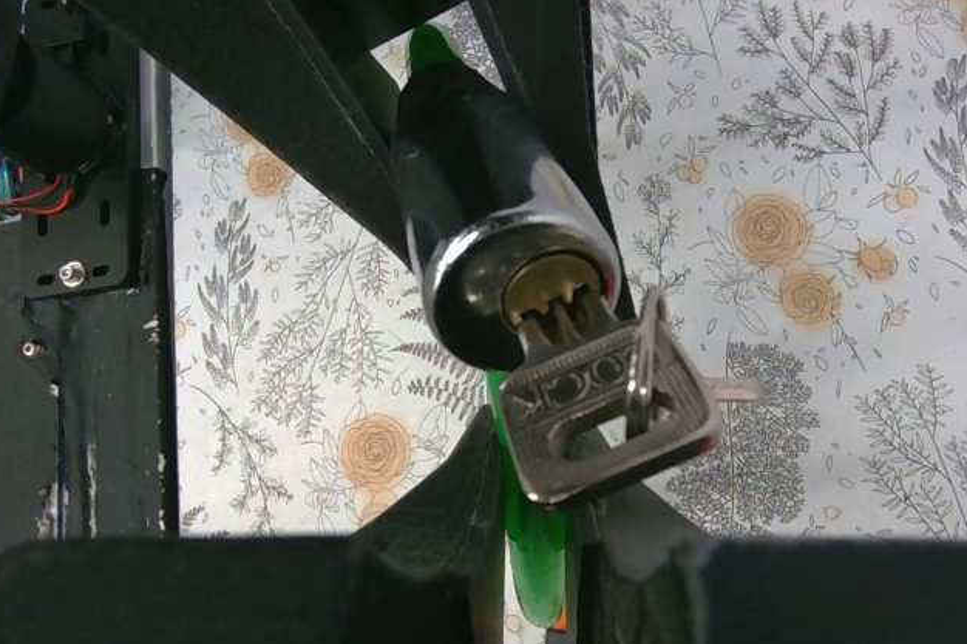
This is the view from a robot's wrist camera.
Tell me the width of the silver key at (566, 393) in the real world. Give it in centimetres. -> Something like 1.9 centimetres.
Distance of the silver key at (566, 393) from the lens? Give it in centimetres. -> Depth: 6.6 centimetres.
